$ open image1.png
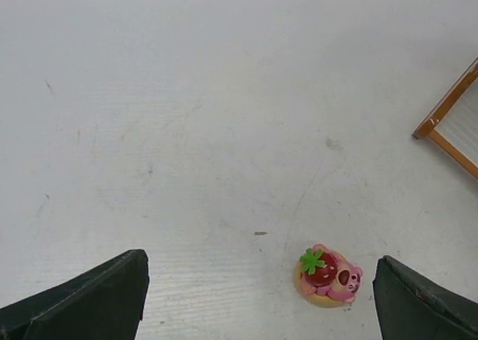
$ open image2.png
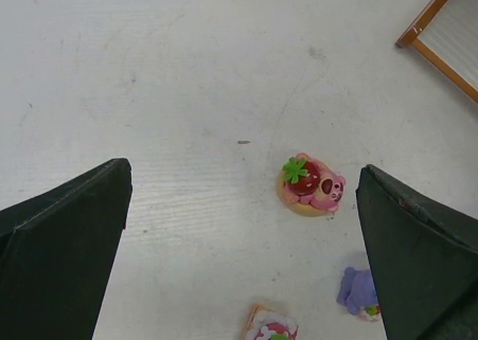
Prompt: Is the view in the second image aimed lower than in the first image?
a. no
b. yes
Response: b

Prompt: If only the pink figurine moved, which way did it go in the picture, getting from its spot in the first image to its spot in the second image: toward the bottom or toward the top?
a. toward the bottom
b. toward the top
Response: b

